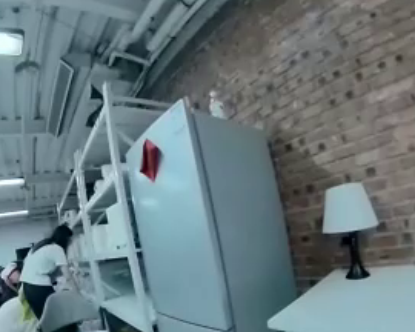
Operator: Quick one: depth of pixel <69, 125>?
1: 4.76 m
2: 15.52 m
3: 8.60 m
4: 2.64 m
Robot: 4: 2.64 m
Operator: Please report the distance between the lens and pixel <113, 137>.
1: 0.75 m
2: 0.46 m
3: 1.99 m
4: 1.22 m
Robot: 4: 1.22 m
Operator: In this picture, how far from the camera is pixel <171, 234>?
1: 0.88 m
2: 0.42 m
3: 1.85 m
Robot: 1: 0.88 m
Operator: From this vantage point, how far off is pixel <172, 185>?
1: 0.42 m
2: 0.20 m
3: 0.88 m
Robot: 3: 0.88 m
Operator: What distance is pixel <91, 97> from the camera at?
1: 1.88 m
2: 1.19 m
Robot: 1: 1.88 m
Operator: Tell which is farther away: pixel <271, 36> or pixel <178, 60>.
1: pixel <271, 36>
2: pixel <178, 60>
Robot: 2: pixel <178, 60>
